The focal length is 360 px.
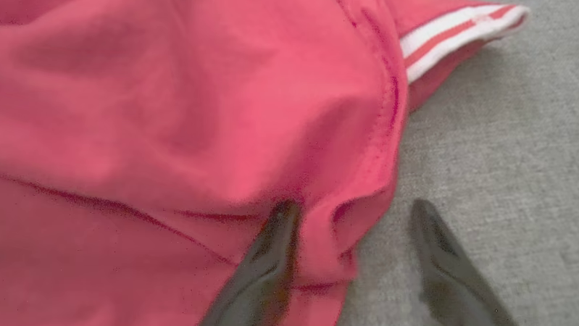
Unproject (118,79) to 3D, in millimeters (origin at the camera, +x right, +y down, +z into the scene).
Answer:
(-39, -19, 91)

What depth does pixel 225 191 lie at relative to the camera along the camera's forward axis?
0.296ft

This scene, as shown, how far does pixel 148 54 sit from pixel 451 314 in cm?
9.4

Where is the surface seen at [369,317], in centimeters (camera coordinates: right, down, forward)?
(2.0, 3.9, 8.5)

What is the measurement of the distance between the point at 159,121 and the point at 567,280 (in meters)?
0.110

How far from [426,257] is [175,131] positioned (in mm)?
68

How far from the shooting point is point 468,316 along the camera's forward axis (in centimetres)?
6.2

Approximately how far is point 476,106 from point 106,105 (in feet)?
0.342

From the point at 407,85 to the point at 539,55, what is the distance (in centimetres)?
6.3

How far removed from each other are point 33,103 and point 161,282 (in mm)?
48

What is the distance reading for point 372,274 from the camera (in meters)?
0.090

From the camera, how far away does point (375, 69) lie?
3.83 inches

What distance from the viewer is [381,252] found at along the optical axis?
9.2 cm

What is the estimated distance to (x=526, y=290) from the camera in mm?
79

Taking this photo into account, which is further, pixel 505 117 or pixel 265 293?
pixel 505 117

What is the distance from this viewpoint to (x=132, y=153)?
8.4 centimetres

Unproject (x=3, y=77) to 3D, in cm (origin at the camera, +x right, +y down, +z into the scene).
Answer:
(-5.7, -1.7, 8.2)

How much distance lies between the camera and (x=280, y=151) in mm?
91

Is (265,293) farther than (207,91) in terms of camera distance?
No

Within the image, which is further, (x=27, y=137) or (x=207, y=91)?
(x=207, y=91)

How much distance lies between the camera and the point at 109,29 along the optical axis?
91mm
